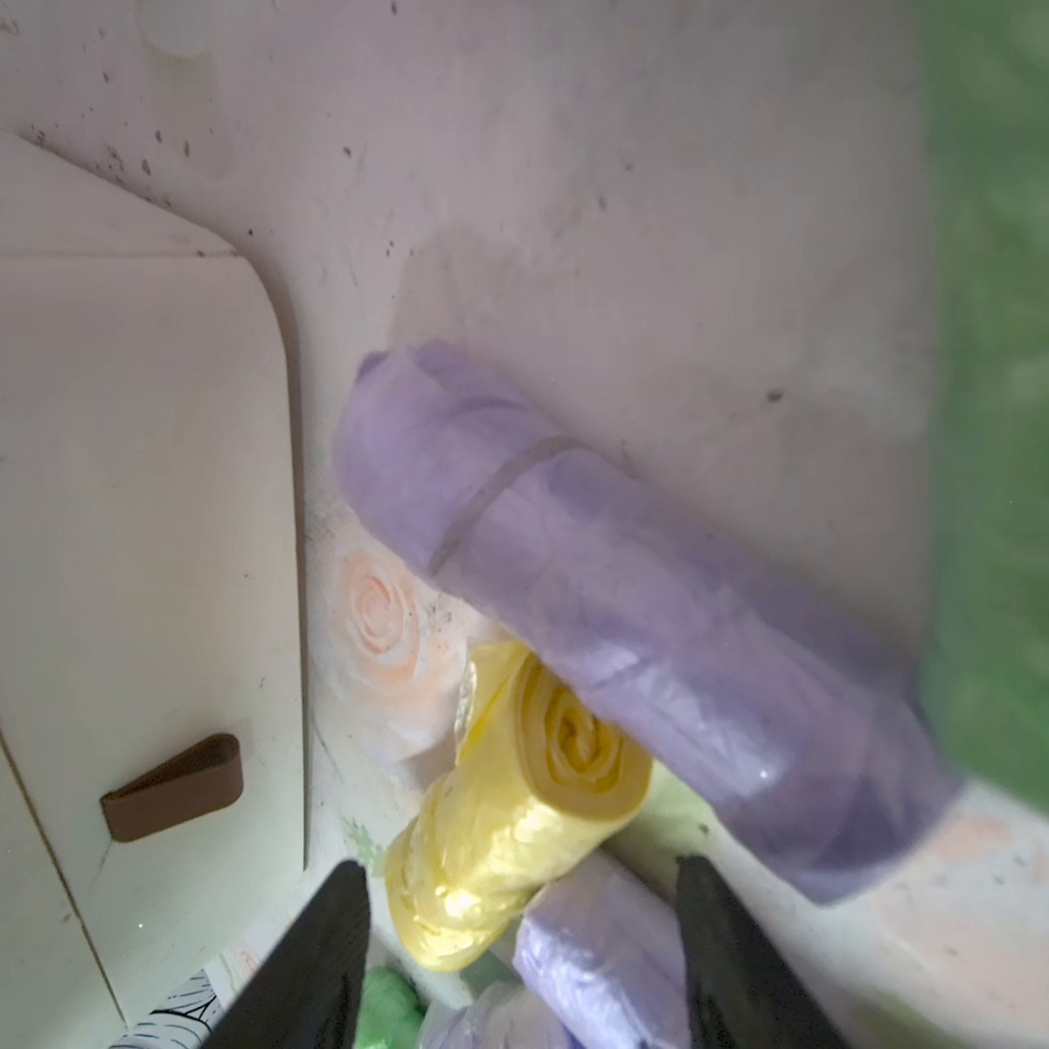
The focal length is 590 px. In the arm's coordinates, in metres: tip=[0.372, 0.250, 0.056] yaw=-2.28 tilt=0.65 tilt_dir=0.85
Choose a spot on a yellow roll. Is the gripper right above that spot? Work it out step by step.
Yellow roll: at (549, 781)
Going straight down, the gripper lands at: (589, 799)
Gap right in the picture ≈ -0.007 m
Gap up in the picture ≈ 0.002 m
Picture right, in the arm's axes = (cos(yaw), sin(yaw)) = (cos(-2.28), sin(-2.28)) = (-0.651, -0.759)
Picture up, in the arm's axes = (-sin(yaw), cos(yaw)) = (0.759, -0.651)
Move = gap right * picture right + gap up * picture up = -0.007 * (-0.651, -0.759) + 0.002 * (0.759, -0.651) = (0.006, 0.004) m
New position = tip + move = (0.372, 0.250) + (0.006, 0.004) = (0.378, 0.254) m
Length of the move = sqrt(0.006^2 + 0.004^2) = 0.007 m
Lined up (within 0.02 m)? 0.007 < 0.02, so yes
